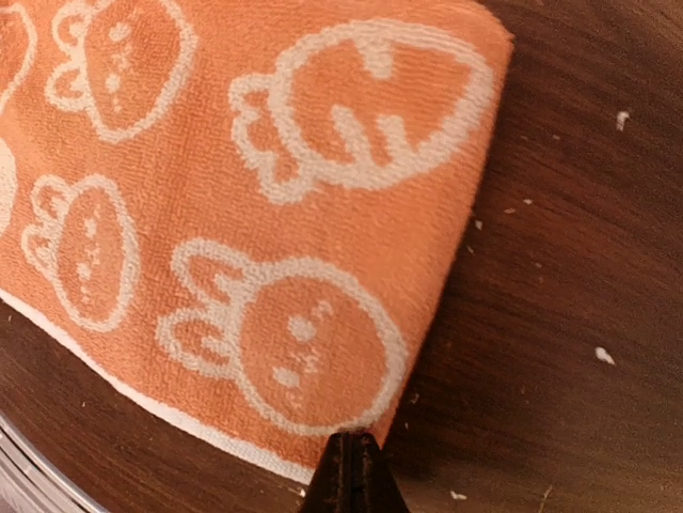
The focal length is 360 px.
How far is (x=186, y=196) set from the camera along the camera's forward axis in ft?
0.277

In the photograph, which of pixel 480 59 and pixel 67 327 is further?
pixel 67 327

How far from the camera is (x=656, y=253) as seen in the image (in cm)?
8.0

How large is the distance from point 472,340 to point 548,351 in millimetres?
23

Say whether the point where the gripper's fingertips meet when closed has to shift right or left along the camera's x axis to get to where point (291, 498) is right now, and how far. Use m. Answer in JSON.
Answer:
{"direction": "left", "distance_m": 0.021}

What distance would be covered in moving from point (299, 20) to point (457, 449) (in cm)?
12.6

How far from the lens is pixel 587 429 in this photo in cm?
8.9

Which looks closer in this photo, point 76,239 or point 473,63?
point 473,63

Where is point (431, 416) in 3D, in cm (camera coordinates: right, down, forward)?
(2.5, 4.7, 9.6)

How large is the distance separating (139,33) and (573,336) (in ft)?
0.496

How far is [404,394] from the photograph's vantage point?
3.81 inches

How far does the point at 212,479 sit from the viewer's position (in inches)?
4.43

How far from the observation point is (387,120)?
0.247ft

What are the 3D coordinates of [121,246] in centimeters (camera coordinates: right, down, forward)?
(-6.4, -0.2, 8.9)

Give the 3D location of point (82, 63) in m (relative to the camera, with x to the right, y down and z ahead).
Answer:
(-0.085, -0.061, 0.083)

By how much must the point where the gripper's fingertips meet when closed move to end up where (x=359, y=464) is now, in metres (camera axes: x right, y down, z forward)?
(0.001, -0.006, -0.017)

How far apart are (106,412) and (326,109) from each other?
14.4 cm

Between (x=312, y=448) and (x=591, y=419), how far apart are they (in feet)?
0.285

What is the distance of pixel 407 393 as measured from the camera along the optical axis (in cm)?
9.7

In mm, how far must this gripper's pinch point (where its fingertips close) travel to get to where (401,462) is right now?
20

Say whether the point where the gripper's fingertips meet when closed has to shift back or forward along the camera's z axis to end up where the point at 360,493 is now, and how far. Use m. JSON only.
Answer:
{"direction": "back", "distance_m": 0.024}

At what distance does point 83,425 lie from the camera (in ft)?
0.405

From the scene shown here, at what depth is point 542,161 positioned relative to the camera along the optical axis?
8.4 centimetres

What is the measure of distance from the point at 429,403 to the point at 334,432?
0.094ft
